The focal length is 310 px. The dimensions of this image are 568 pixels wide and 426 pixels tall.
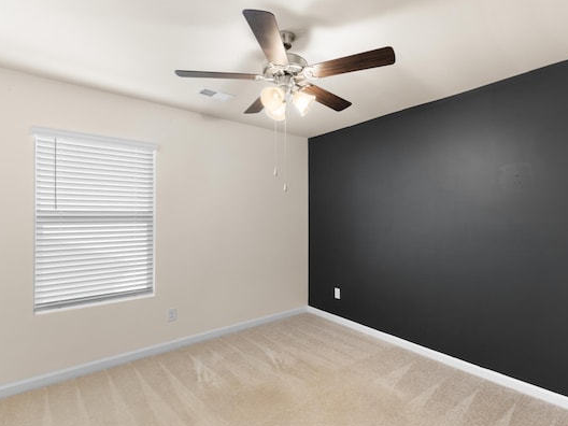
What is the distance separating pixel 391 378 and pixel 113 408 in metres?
2.09

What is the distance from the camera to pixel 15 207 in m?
2.41

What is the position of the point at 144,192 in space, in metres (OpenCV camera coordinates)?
(-1.32, -0.20, 3.02)

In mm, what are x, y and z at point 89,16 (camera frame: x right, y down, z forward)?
(-1057, -1070, 1732)

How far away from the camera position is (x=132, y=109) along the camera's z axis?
2.92 meters

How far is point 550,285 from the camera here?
2.26 meters

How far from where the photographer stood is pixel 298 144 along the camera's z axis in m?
4.22

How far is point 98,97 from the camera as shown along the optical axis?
2.74 metres

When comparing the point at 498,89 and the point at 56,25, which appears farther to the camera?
the point at 498,89

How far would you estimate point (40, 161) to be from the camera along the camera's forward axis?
2.51 metres

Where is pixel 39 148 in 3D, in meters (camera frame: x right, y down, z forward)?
(-1.92, -0.50, 2.50)

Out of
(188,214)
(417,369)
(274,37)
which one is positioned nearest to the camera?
(274,37)

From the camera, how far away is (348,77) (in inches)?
96.1

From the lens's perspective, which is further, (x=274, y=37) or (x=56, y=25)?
(x=56, y=25)

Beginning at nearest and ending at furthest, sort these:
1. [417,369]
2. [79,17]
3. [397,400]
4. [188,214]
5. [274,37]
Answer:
1. [274,37]
2. [79,17]
3. [397,400]
4. [417,369]
5. [188,214]

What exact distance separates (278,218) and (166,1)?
8.87 ft

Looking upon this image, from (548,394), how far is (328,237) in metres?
2.44

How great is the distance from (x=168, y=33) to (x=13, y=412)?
269cm

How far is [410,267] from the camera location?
3.13 metres

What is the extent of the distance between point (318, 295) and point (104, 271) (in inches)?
98.3

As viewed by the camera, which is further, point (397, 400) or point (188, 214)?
point (188, 214)

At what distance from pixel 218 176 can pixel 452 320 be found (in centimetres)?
269

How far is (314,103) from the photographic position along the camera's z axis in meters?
2.97
